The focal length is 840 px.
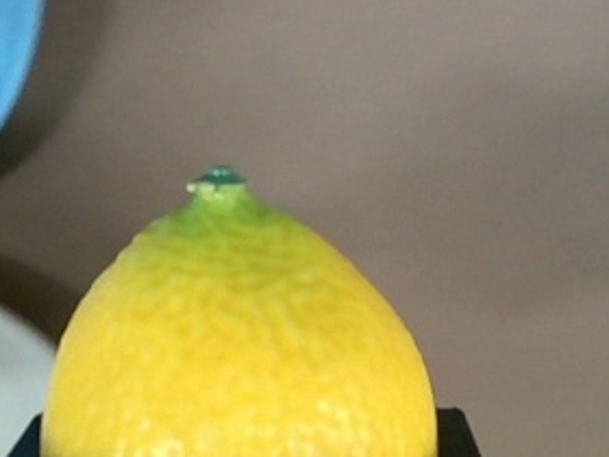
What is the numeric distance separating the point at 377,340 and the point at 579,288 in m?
0.191

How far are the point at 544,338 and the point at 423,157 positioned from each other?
8.6cm

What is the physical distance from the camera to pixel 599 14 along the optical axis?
0.800 feet

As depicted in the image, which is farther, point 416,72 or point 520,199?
point 520,199

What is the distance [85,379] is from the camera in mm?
117

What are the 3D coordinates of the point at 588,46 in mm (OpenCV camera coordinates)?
(86, -55, 249)

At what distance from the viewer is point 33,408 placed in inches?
11.77

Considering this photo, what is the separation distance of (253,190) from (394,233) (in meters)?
0.049

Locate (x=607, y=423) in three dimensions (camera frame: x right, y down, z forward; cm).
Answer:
(11.4, 7.3, 32.5)

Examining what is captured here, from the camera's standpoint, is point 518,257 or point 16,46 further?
point 518,257

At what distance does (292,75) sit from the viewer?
0.824 feet

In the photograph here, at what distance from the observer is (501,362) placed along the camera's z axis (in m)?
0.309

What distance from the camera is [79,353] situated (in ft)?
0.394

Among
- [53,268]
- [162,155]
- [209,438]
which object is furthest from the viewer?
[53,268]

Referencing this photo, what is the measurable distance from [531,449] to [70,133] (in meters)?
0.207

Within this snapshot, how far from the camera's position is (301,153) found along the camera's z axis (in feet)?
0.868

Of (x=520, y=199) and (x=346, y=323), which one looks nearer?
(x=346, y=323)

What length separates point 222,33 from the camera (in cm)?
24.4

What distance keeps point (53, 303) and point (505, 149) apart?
0.160 m

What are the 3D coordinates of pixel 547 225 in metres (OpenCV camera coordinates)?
(0.080, -0.001, 0.281)

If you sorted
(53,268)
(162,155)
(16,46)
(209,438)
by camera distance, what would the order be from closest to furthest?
(209,438), (16,46), (162,155), (53,268)

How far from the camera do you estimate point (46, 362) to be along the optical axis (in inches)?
11.28

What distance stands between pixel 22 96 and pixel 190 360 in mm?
169
